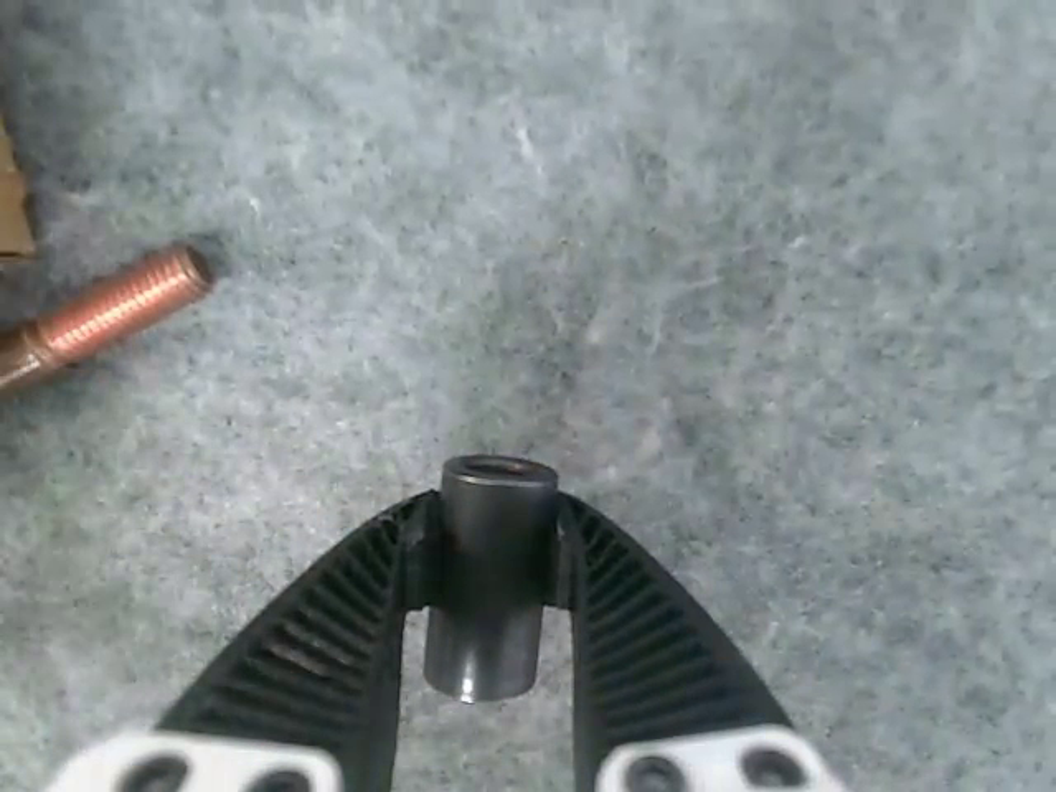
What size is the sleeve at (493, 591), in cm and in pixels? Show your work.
Real size ≈ 3.9 cm
Edge pixels: (483, 699), (506, 456)
Size in the image = √((506 - 483)² + (699 - 456)²) = 244 px
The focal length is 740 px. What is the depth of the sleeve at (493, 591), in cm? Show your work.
Distance from the camera = focal length · real size / size in the image = 740 · 3.9 / 244 = 11.8 cm
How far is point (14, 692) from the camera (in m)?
0.150
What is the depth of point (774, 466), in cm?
14.1
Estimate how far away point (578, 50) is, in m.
0.128
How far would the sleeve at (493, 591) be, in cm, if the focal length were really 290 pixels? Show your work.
Distance from the camera = focal length · real size / size in the image = 290 · 3.9 / 244 = 4.6 cm
